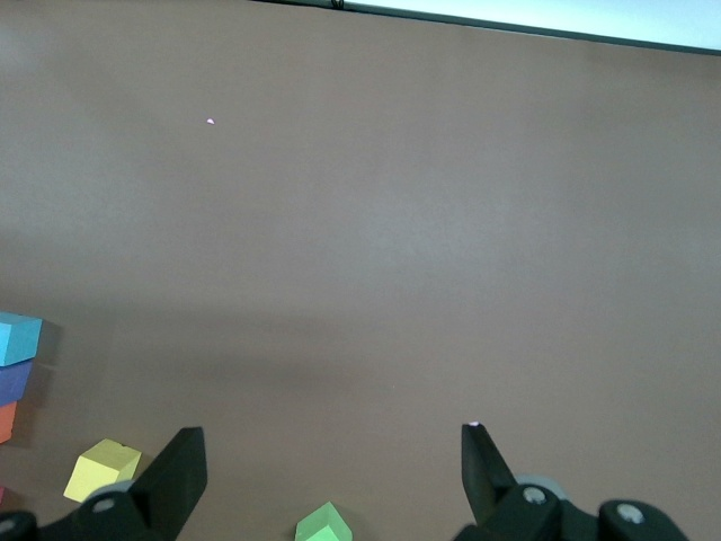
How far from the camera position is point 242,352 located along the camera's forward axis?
64.4 centimetres

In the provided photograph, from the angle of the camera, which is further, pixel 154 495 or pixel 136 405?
pixel 136 405

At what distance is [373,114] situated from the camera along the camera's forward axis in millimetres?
638

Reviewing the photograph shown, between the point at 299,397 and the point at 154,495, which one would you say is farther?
the point at 299,397

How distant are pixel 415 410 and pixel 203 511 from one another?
13.86 inches

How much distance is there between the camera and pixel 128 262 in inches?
25.20

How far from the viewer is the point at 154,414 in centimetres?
64.5

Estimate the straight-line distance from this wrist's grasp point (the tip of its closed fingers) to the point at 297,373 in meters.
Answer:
0.50

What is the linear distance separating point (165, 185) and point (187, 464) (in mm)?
588

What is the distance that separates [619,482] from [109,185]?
2.889 feet

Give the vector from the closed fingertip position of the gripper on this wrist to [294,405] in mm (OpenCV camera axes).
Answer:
(-91, 137, 482)

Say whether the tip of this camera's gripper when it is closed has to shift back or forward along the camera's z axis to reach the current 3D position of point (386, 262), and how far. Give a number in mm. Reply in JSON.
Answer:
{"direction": "forward", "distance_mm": 479}

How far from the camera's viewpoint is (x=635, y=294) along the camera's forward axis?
25.45 inches

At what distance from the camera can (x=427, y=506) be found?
651 mm

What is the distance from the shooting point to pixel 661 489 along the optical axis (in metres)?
0.65

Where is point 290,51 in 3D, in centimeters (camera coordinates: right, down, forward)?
(-10.7, -32.4, 63.5)

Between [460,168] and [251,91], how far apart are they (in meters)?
0.33

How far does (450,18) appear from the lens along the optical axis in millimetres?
632

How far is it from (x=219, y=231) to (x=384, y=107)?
30.4 cm

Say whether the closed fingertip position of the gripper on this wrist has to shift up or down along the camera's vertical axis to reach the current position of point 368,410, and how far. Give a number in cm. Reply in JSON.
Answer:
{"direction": "down", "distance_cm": 14.6}

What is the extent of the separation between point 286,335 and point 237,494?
25.2 centimetres

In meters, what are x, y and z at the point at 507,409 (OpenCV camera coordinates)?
(0.216, 0.205, 0.649)

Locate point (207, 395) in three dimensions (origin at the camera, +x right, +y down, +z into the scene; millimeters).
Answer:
(-230, 182, 645)

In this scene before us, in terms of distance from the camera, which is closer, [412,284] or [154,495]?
[154,495]

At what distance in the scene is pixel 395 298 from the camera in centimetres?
64.4
